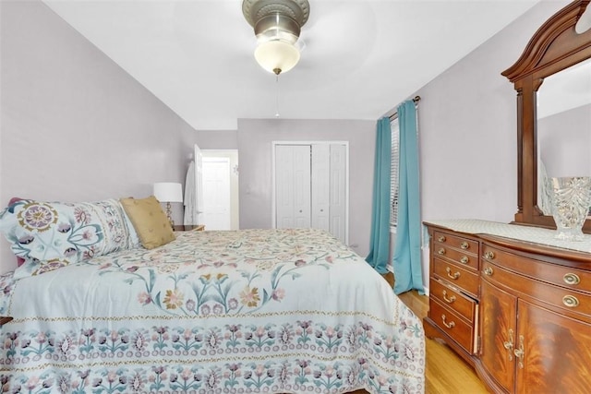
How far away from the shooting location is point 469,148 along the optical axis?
2258mm

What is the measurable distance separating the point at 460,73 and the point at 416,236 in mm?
1804

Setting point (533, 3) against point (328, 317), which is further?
point (533, 3)

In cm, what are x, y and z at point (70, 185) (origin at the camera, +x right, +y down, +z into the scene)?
(-176, -9, 189)

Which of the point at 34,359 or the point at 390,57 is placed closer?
the point at 34,359

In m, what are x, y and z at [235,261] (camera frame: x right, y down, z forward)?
(-0.36, 0.39, 1.45)

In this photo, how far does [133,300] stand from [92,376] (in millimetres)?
414

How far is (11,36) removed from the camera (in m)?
1.48

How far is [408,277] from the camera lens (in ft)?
9.89

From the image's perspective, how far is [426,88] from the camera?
2.87m

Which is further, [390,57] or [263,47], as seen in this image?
[390,57]

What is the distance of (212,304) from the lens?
1233mm

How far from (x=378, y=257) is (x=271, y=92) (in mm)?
2976

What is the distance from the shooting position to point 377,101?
3426 mm

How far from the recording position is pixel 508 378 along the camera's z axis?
122 cm

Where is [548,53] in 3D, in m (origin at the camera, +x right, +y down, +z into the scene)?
(1.56, -0.88, 1.48)

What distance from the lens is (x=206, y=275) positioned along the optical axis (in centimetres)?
128

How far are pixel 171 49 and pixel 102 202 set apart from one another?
1457mm

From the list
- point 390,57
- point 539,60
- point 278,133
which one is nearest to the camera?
point 539,60

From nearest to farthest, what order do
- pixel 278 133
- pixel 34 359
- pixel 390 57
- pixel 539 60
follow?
1. pixel 34 359
2. pixel 539 60
3. pixel 390 57
4. pixel 278 133

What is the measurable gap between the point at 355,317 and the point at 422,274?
6.85 ft

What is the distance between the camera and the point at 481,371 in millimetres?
1417

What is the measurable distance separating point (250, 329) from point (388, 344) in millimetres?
702
